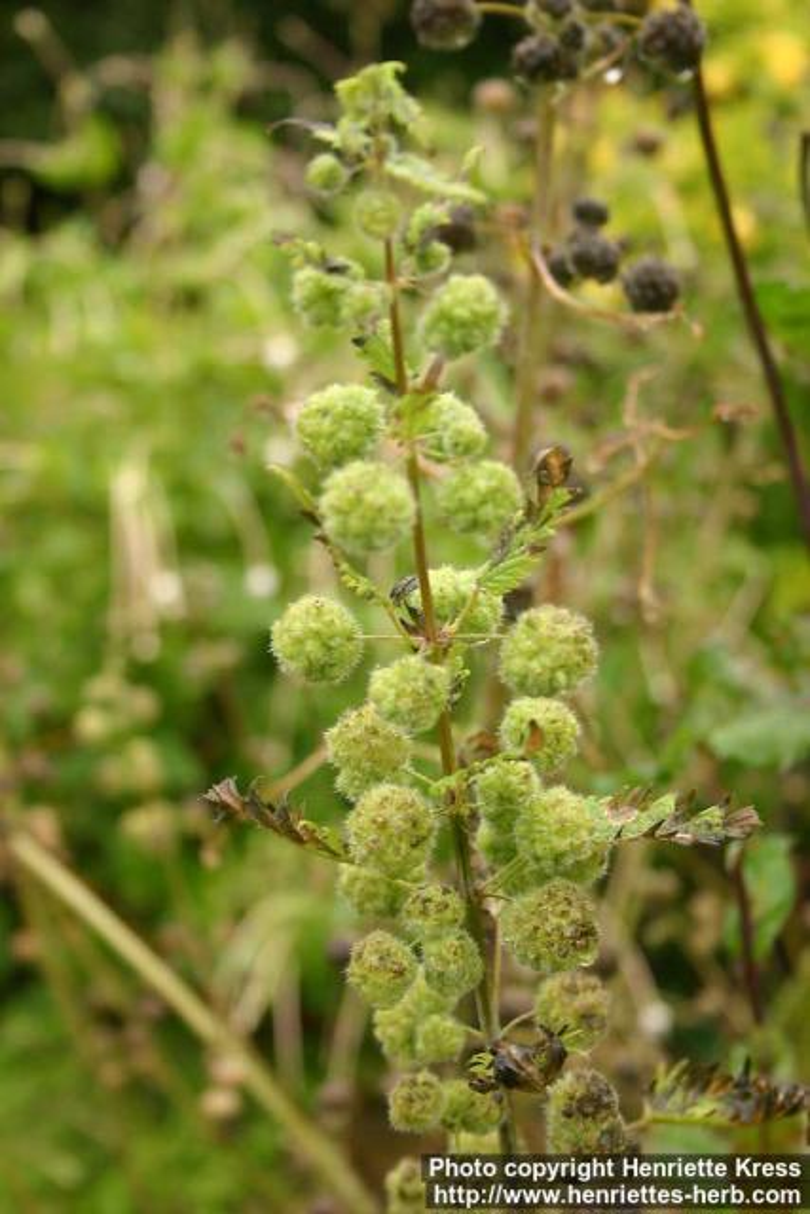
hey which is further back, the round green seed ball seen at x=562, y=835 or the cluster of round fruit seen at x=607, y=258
cluster of round fruit
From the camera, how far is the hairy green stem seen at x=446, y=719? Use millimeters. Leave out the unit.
231
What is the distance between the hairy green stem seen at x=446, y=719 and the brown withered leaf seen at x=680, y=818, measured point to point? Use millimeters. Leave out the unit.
26
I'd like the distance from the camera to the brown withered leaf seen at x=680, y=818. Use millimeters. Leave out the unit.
227
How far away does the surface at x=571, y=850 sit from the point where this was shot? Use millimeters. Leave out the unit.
219
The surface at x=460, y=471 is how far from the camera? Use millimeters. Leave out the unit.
218
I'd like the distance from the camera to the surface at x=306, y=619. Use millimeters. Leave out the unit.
224
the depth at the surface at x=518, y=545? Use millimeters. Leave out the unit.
227
